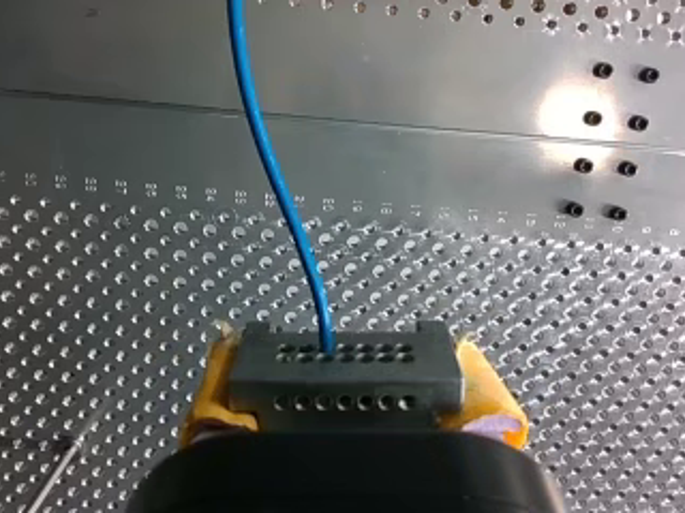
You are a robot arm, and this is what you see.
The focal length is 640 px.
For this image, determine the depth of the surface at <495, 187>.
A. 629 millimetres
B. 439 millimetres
B
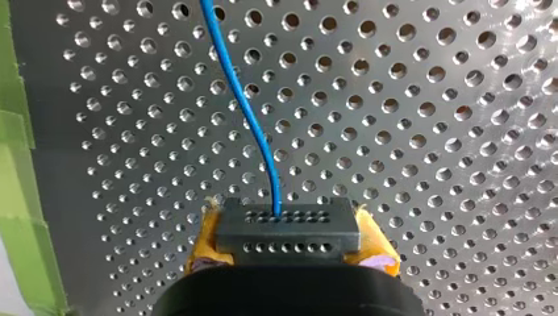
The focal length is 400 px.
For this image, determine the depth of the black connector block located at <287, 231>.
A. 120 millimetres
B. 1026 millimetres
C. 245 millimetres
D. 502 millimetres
A
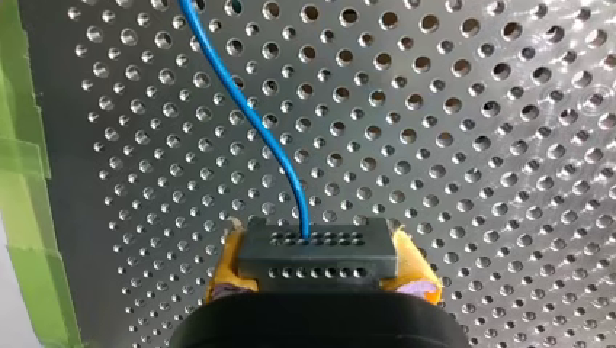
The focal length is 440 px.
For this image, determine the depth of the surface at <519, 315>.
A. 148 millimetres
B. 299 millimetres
B
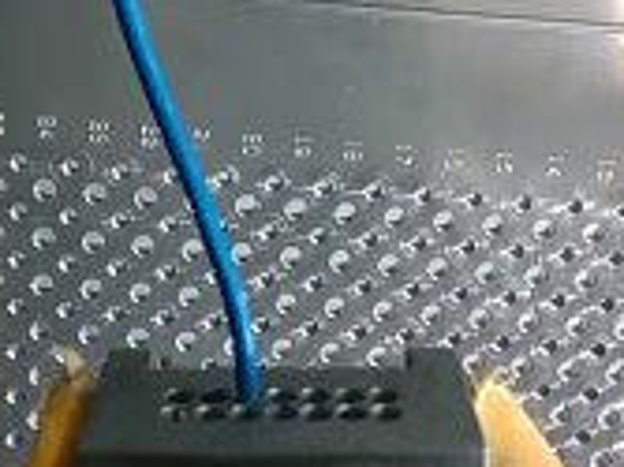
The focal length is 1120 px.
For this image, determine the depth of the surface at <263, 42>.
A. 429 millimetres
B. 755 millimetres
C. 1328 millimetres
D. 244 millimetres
A
